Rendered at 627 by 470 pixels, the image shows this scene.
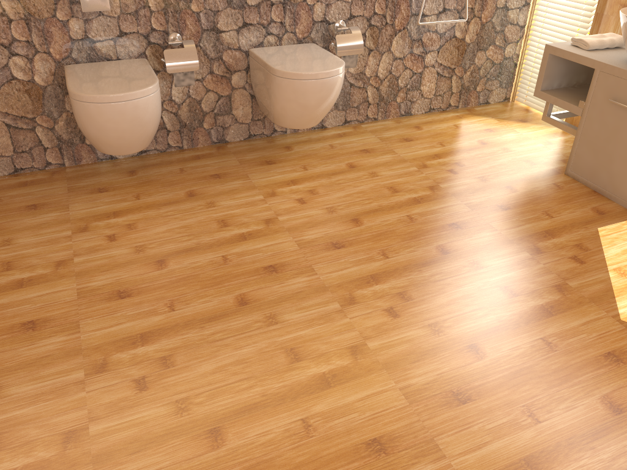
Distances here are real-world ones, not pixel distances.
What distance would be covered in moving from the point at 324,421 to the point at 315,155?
5.66 ft

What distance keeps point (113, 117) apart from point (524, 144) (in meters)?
2.19

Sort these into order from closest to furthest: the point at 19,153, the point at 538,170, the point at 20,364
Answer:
1. the point at 20,364
2. the point at 19,153
3. the point at 538,170

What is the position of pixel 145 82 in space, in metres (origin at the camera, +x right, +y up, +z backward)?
(-0.71, 0.65, -2.30)

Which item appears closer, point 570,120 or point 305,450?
point 305,450

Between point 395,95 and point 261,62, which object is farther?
point 395,95

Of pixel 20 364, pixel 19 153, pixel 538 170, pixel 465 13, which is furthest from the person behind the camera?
pixel 465 13

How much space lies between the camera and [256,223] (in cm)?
232

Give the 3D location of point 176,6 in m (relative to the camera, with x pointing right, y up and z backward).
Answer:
(-0.65, 1.08, -2.55)

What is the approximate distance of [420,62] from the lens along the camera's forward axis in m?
3.23

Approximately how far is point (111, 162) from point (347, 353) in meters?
1.77

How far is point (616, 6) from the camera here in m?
2.86

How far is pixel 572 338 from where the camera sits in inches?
69.2

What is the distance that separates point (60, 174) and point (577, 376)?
2.41 m

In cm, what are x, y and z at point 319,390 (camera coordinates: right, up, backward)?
(2, -45, -156)

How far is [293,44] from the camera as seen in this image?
2.86 meters

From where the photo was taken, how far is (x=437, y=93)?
3398mm

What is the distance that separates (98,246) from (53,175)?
0.75 metres

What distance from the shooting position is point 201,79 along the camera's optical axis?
2.78 metres

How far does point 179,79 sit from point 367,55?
1.09 meters

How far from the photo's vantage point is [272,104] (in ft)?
8.69

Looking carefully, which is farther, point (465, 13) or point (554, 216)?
point (465, 13)

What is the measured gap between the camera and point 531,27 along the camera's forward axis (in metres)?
3.42
